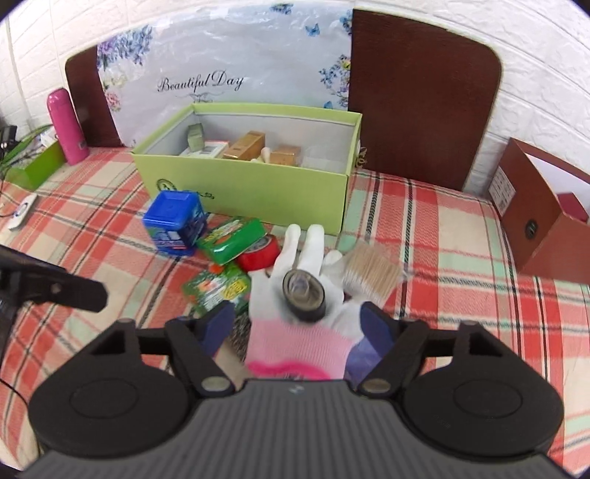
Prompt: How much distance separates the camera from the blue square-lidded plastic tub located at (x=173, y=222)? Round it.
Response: Approximately 0.26 metres.

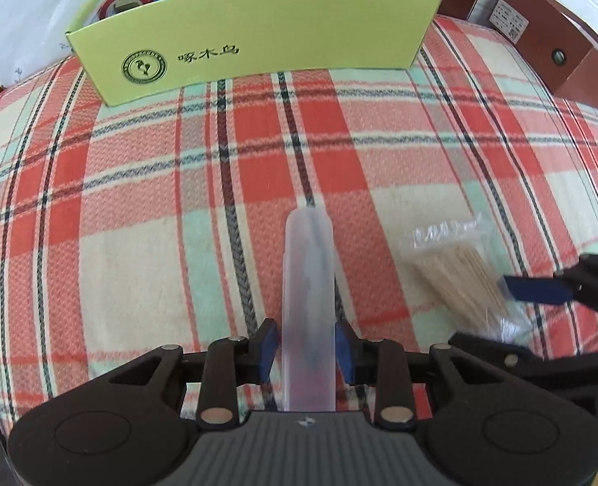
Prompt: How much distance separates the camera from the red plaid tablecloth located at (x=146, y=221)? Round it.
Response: Approximately 0.18 metres.

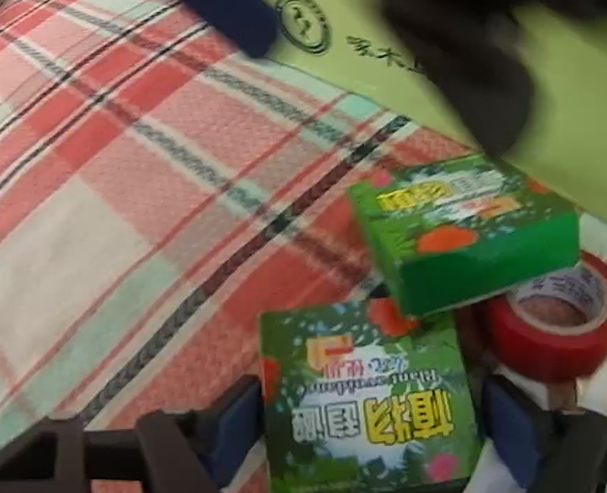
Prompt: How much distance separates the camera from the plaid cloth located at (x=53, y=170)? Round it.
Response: Approximately 0.25 metres.

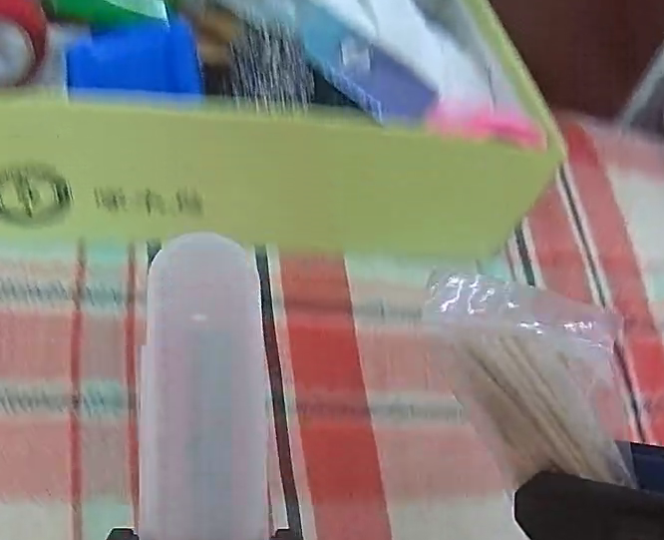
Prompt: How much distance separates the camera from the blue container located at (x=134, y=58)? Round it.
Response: Approximately 0.28 metres.

